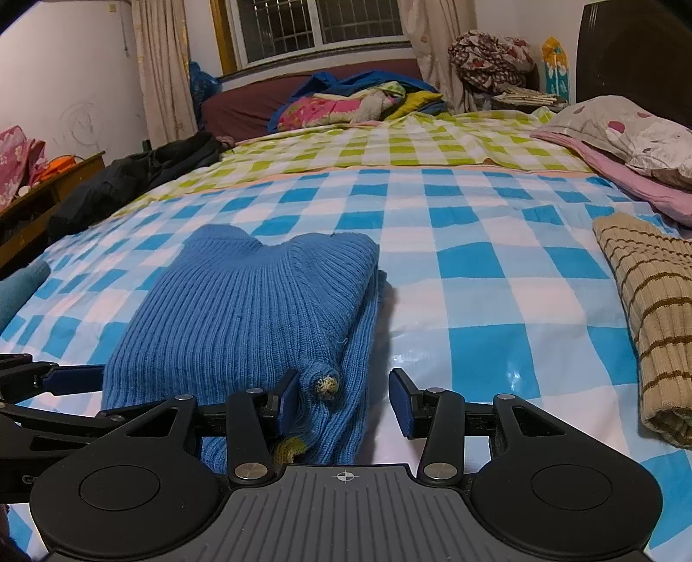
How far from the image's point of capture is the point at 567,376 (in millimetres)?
165

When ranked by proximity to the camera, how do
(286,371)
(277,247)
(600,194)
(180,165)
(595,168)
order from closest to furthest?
1. (286,371)
2. (277,247)
3. (600,194)
4. (595,168)
5. (180,165)

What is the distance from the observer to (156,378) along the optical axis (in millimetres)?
151

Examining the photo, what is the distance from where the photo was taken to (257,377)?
0.148 meters

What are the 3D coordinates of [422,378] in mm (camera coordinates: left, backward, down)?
(-45, -186, 48)

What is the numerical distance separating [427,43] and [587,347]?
2121mm

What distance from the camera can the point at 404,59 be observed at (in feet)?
5.408

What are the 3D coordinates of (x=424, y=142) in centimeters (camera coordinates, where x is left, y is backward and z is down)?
(-18.7, -69.9, -37.7)

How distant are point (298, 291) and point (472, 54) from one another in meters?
1.946

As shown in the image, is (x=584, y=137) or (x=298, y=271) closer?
(x=298, y=271)

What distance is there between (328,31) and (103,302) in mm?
2465

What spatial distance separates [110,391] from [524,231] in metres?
0.382

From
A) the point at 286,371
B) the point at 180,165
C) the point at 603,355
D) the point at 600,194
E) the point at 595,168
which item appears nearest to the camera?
the point at 286,371

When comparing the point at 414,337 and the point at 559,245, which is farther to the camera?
the point at 559,245

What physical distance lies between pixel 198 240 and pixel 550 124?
88.4cm

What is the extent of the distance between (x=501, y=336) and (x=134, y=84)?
291.6 cm

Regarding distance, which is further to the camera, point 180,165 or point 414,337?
point 180,165

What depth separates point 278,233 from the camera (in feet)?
1.257

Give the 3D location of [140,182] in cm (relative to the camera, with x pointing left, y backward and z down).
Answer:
(64.5, -80.9, -36.1)

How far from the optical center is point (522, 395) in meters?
0.164

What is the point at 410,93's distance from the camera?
63.46 inches

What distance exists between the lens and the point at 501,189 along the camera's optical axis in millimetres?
439

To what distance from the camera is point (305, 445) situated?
0.117 m
